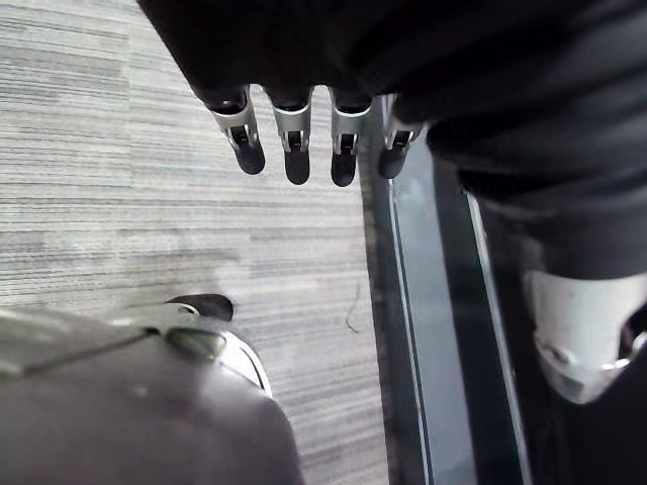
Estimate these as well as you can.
i need the depth for the surface at column 65, row 351
Answer in mm. Return JSON. -> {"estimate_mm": 171}
i need the depth for the surface at column 113, row 416
Answer in mm. Return JSON. -> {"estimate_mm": 129}
i need the depth for the surface at column 321, row 22
Answer in mm. Return JSON. -> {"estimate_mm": 63}
i need the depth for the surface at column 283, row 356
Answer in mm. Return JSON. -> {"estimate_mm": 589}
i need the depth for the surface at column 529, row 143
Answer in mm. Return JSON. -> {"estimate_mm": 61}
